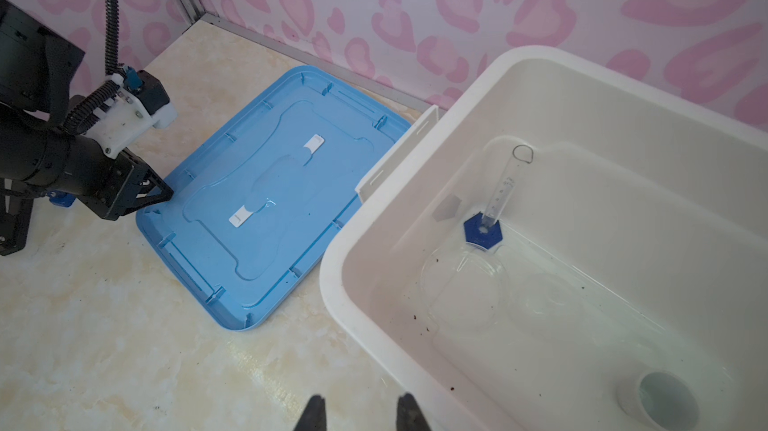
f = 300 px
Which way, left or right, should the white bin located at (643, 219) be dragged across the image to reach the blue lid?
(A) left
(B) right
A

To put the small white cup where the blue lid is, should it go right or left in the photo?
(A) left
(B) right
A

Suppose the small white cup doesn't move. Would the blue lid have to travel farther from the camera or closer to the camera to reach it?
(A) closer
(B) farther
A

To be placed on the small white cup, does the blue lid have to go down or up in the frame?
(A) up
(B) down
B

